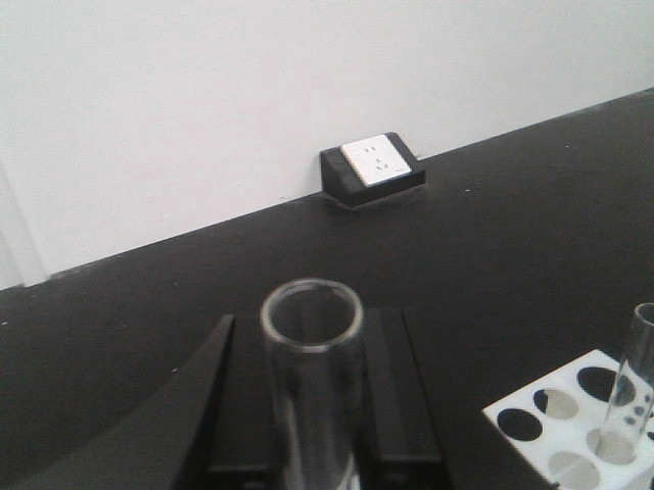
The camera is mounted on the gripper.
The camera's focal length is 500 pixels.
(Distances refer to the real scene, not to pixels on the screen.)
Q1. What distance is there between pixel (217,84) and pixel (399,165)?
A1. 0.303m.

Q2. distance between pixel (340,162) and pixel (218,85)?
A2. 0.218m.

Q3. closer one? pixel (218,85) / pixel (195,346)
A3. Pixel (195,346).

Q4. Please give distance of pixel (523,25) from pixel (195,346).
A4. 0.807m.

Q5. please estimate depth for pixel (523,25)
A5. 0.920m.

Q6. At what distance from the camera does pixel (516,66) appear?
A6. 0.948m.

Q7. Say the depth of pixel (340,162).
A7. 0.782m.

